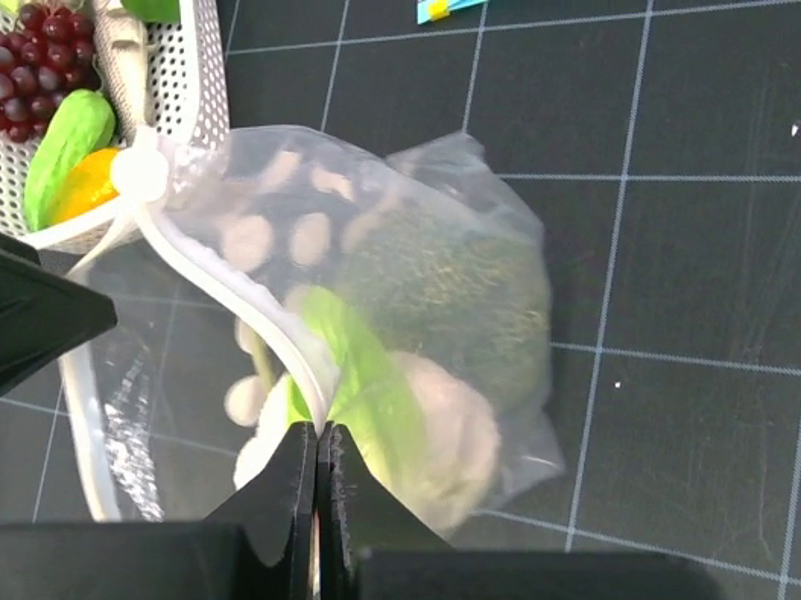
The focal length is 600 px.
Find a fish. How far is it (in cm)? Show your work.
Position in the image: (122, 44)
Endpoints: (102, 73), (148, 64)
Span in pixels = √((148 − 102)² + (73 − 64)²) = 47 px
Real span ≈ 4.0 cm
Depth = focal length × real span / span in pixels = 600 × 4.0 / 47 = 51.1 cm
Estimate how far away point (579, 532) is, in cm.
34.7
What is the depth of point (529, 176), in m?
0.386
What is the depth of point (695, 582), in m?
0.033
